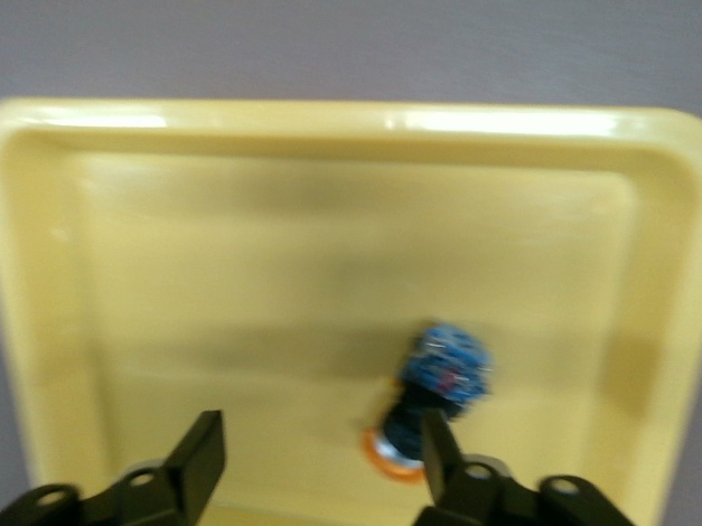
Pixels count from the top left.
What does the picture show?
A black two-fingered gripper is over a yellow tray holding a small blurry object with blue, black and orange parts, on a grey surface.
How far into the scene is the point at (394,452), counting from the camera? Tell me briefly.
Around 20.6 centimeters.
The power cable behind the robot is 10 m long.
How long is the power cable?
The power cable is 10 m long.
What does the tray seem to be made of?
The tray seems to be made of smooth, shiny plastic.
In this image, is the point at (546,26) over 30 centimeters away from the camera?
No
Which has more distance from the camera: the point at (333,84) or the yellow tray at (215,254)? Tell me briefly.
Looks like the yellow tray at (215,254).
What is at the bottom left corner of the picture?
It is a black gripper finger.
